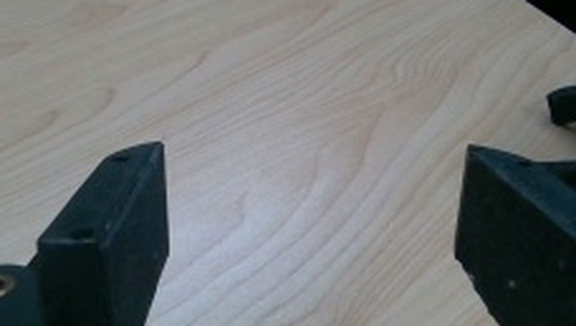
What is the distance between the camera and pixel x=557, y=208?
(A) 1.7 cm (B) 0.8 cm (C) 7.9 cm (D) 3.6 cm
C
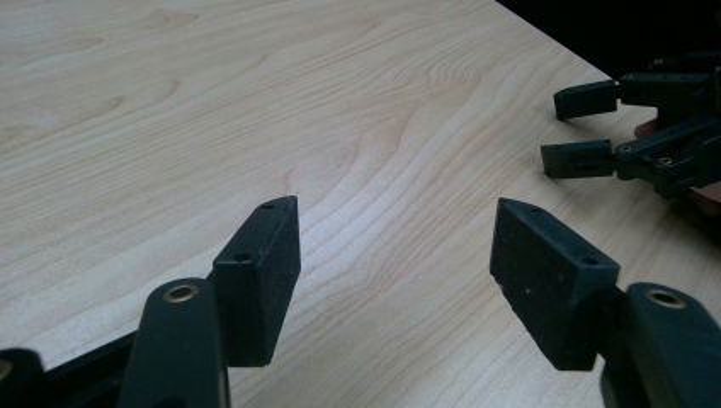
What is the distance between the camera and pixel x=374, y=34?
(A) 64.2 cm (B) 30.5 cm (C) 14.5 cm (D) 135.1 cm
B
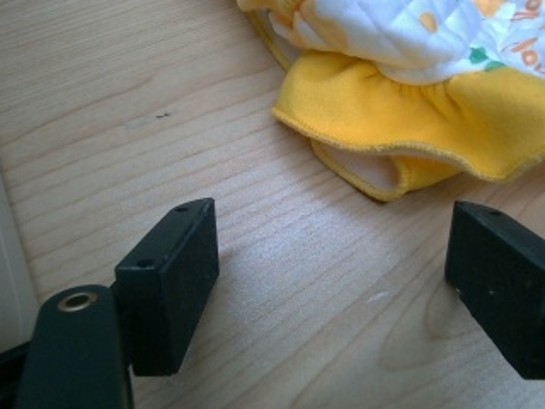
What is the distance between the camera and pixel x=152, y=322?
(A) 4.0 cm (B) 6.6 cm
B
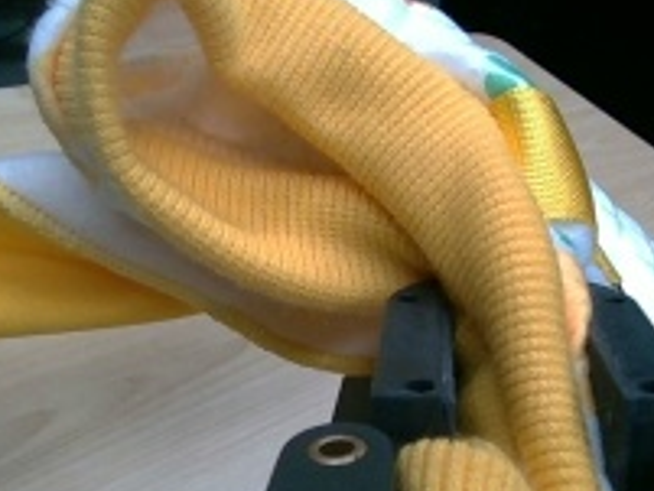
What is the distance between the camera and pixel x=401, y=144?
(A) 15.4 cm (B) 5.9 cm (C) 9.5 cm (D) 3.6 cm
C
